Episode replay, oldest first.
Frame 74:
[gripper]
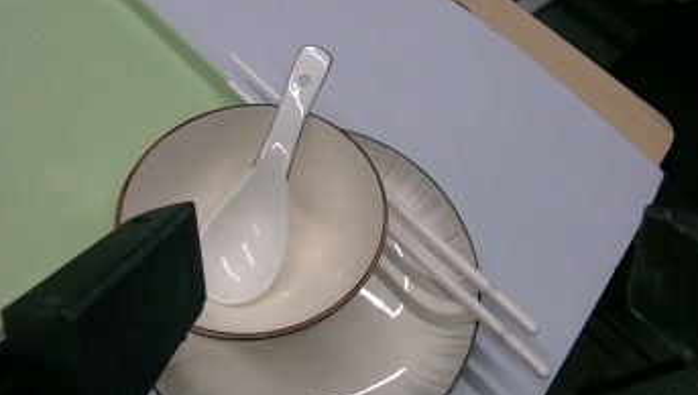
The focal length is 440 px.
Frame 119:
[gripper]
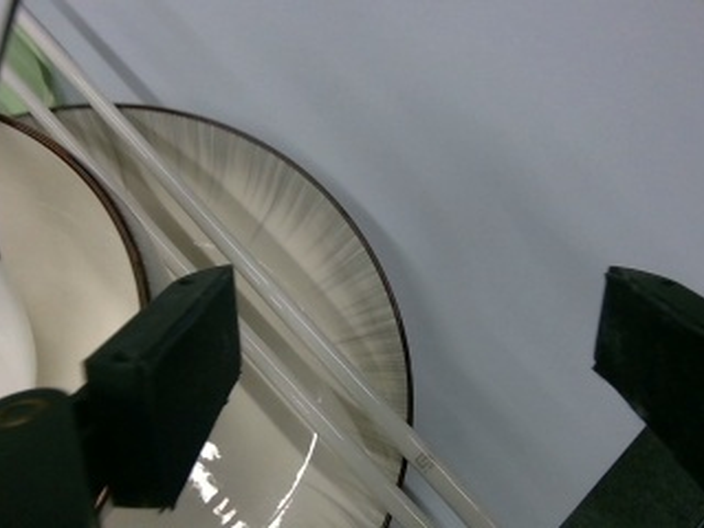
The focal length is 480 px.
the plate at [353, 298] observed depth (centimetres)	15.9
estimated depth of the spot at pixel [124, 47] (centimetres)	19.0
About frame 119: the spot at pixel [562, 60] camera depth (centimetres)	20.2
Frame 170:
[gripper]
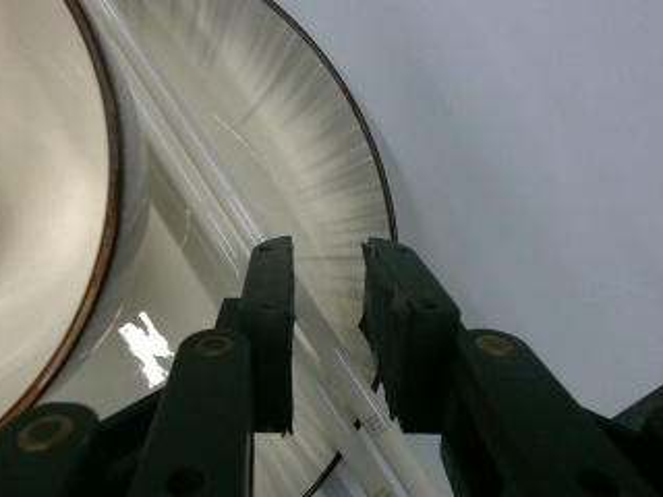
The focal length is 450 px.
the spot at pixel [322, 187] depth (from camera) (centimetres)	11.2
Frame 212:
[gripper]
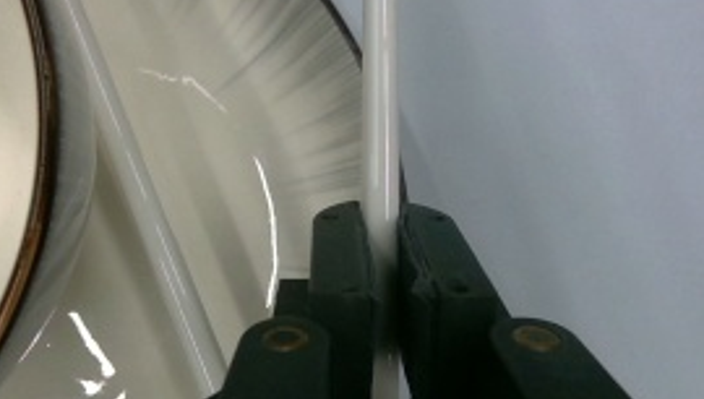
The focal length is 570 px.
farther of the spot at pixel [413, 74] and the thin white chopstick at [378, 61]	spot at pixel [413, 74]
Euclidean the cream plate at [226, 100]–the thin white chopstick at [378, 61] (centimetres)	4.9
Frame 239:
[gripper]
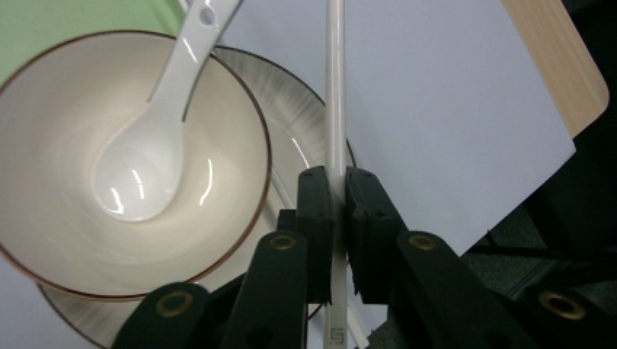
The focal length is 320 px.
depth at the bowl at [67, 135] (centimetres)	15.5
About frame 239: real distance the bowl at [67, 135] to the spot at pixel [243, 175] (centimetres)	8.8
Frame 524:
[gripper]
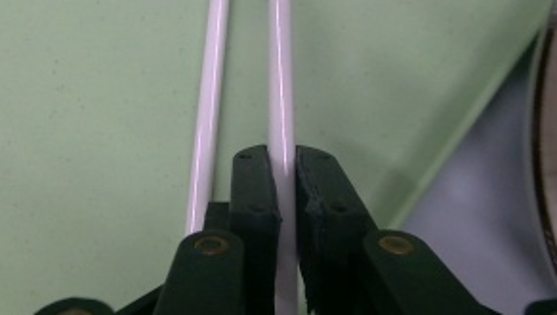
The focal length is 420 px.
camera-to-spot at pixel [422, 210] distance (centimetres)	13.0
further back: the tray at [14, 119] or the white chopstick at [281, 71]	tray
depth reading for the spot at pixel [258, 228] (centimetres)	7.6
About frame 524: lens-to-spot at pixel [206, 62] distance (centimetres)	12.7
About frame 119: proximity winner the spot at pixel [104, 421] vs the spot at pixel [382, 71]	spot at pixel [104, 421]
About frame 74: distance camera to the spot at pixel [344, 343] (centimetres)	24.2
